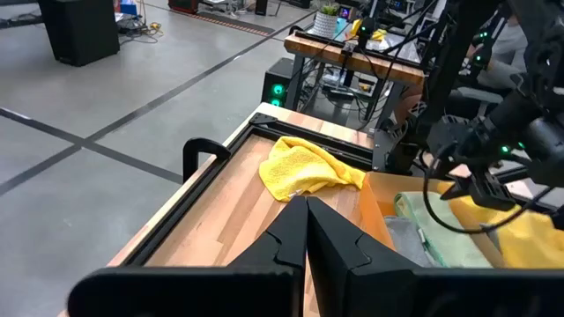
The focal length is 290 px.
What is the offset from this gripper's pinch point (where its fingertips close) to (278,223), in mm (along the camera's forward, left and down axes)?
(-29, 12, -2)

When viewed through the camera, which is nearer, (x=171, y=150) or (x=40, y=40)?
(x=171, y=150)

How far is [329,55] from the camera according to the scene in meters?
1.55

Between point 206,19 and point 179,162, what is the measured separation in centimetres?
386.7

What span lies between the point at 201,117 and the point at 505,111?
221.0 cm

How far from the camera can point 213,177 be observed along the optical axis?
0.56 metres

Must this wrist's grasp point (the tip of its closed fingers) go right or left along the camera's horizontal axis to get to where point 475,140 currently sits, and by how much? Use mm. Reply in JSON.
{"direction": "right", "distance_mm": 268}

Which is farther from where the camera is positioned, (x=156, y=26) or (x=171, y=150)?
(x=156, y=26)

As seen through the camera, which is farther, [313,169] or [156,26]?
[156,26]

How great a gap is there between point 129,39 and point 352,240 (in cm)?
420.8

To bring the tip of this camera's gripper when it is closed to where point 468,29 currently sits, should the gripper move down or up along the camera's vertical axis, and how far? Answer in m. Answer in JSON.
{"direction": "up", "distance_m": 0.234}

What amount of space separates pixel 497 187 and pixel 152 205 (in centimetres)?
153.9

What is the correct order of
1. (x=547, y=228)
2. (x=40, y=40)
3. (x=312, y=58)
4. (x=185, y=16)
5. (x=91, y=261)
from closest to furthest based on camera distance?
1. (x=547, y=228)
2. (x=91, y=261)
3. (x=312, y=58)
4. (x=40, y=40)
5. (x=185, y=16)

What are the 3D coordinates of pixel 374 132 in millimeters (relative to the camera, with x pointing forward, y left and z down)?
(784, -248, -79)

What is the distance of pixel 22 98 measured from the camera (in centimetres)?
213.3

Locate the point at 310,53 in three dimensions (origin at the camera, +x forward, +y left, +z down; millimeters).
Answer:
(1581, -148, -599)

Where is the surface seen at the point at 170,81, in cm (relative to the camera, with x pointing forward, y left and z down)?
(277.8, 110.9, -78.0)

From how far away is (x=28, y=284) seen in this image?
1121 millimetres

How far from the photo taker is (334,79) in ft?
9.32

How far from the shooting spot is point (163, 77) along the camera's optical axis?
2804 millimetres

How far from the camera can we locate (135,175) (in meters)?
1.70

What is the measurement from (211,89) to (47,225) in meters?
1.81

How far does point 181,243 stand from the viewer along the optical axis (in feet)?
1.41

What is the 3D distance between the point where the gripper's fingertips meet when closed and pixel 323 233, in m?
0.03

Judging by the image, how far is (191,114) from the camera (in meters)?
2.37

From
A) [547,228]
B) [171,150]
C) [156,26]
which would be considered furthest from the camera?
[156,26]

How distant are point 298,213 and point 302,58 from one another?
1.71 meters
